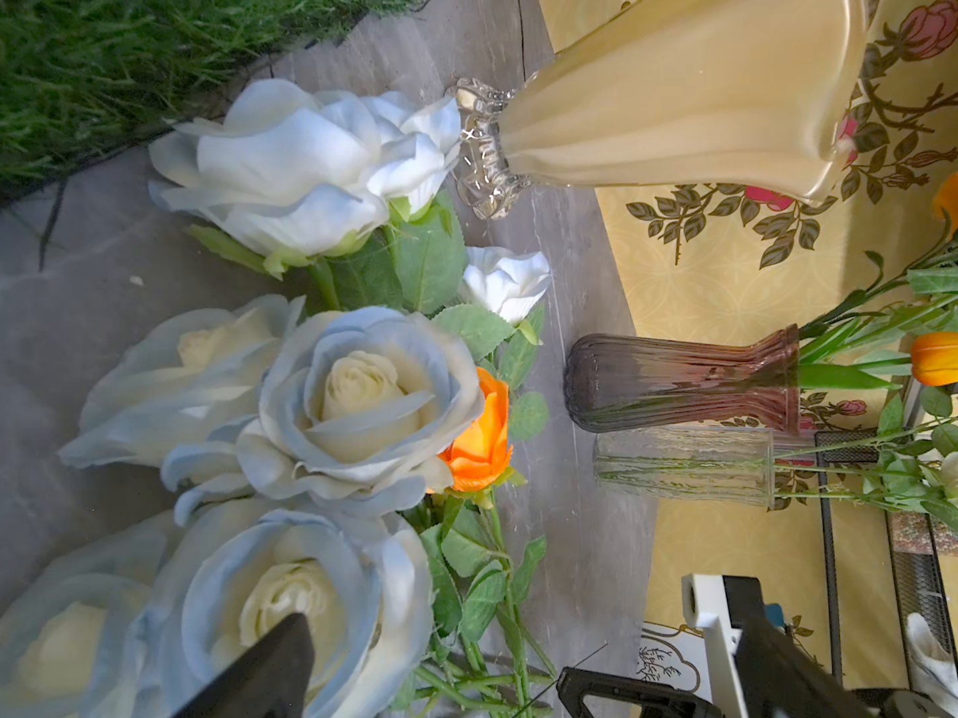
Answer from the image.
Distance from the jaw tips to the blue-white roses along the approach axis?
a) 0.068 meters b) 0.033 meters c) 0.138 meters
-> a
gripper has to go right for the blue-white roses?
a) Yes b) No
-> b
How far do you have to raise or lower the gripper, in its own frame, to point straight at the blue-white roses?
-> up 0.015 meters
